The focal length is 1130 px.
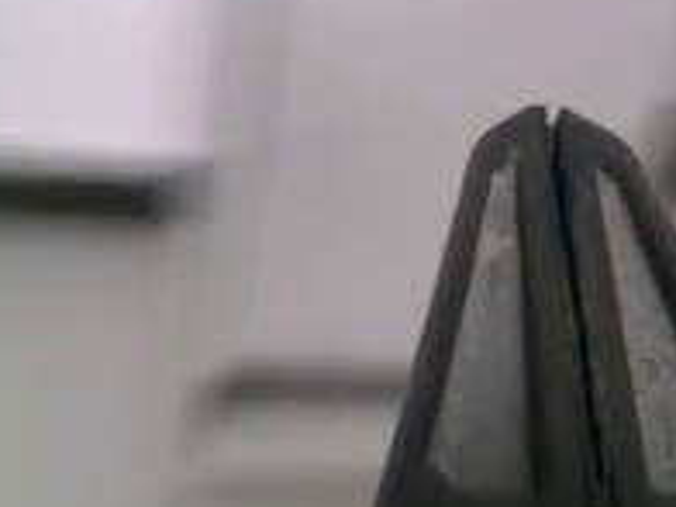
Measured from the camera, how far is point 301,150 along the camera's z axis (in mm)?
532

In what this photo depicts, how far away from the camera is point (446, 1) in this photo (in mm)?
483

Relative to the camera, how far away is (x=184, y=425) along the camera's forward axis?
0.726 metres

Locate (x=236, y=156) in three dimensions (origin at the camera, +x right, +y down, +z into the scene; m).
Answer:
(-0.046, -0.046, 0.529)

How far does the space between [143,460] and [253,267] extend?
215 mm

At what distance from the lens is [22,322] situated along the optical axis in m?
0.790

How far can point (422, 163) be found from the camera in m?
0.554

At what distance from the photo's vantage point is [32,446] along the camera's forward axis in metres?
0.737

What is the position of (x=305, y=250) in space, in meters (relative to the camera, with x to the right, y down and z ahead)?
(-0.016, -0.003, 0.587)

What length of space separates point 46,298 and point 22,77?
0.505ft

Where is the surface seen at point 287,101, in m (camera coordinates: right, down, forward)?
(-0.021, -0.069, 0.508)

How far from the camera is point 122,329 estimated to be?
79.9 cm

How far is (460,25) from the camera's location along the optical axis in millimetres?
494

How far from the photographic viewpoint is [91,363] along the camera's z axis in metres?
0.779
